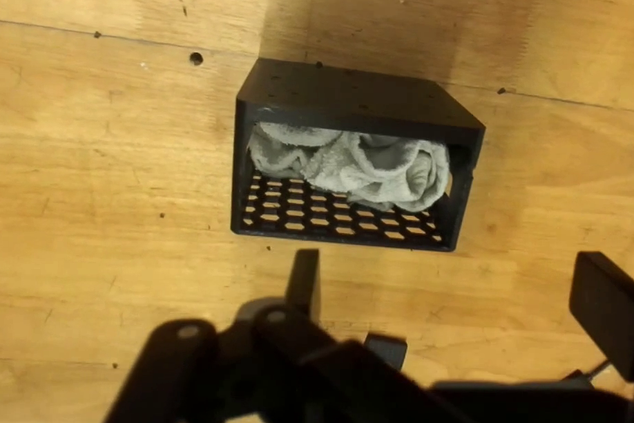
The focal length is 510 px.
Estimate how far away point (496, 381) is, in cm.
53.5
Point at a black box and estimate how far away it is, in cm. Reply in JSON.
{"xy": [352, 101], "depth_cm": 29.3}
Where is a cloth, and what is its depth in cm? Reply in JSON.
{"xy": [334, 164], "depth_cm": 31.4}
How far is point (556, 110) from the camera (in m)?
0.415
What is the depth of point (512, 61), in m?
0.396
